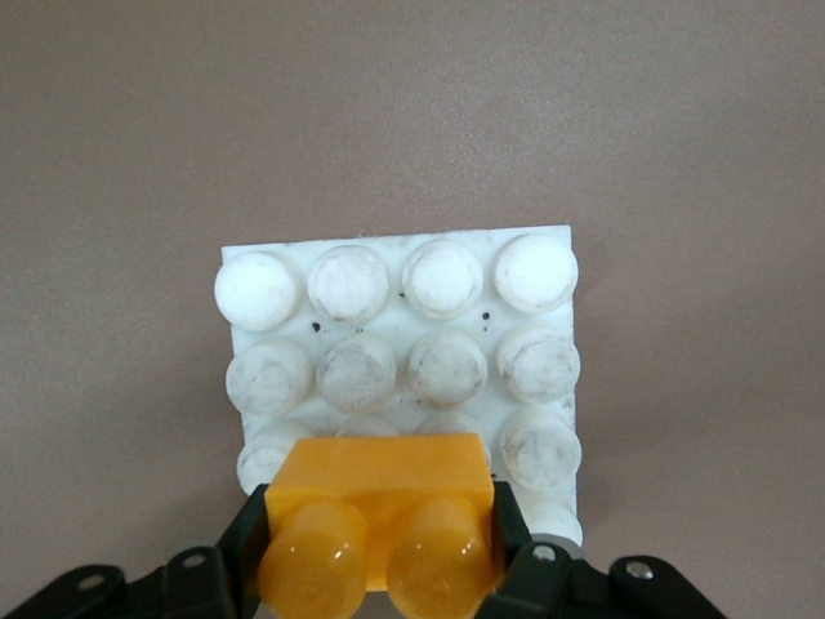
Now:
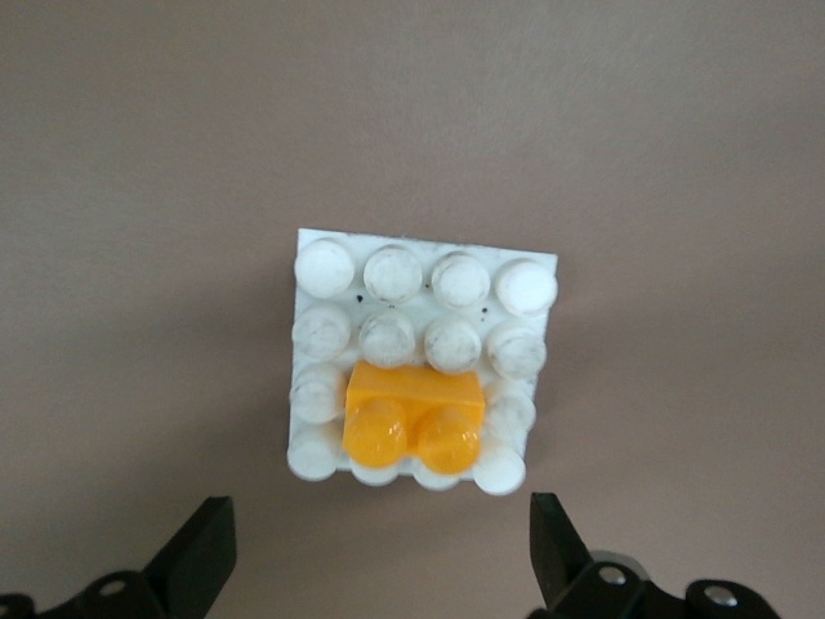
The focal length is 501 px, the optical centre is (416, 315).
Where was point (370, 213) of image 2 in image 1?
[314, 214]
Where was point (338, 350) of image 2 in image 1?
[290, 399]
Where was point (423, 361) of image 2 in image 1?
[413, 397]
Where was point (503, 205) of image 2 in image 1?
[483, 175]
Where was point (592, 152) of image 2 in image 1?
[586, 88]
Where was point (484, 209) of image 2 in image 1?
[459, 185]
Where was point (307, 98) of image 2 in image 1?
[213, 85]
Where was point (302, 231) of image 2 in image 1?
[227, 249]
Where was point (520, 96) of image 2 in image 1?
[479, 34]
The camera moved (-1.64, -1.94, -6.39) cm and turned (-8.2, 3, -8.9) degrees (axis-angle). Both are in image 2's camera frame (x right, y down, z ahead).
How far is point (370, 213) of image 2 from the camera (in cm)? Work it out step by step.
Same point in image 1: (314, 214)
Lens distortion: small
With the camera's turn undone = (314, 214) rotated by (8.2, -3, 8.9) degrees = (305, 117)
Disparity in y = 117 - 213 = -96 px
Pixels from centre = 117 - 315 = -198 px
Depth = (focal length * move down - pixels from centre * move ahead) / disparity = (501 * (-1.94) - (-198) * (-6.39)) / (-96) = (-971.94 - 1265.22) / (-96) = -2237.16 / (-96) = 23.3 cm
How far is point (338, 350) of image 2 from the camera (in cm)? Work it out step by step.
Same point in image 1: (290, 399)
Lens distortion: small
With the camera's turn undone = (290, 399) rotated by (8.2, -3, 8.9) degrees = (257, 305)
Disparity in x = 257 - 338 = -81 px
Pixels from centre = 257 - 416 = -159 px
Depth = (focal length * move right - pixels from centre * move ahead) / disparity = (501 * (-1.64) - (-159) * (-6.39)) / (-81) = (-821.64 - 1016.01) / (-81) = -1837.65 / (-81) = 22.7 cm
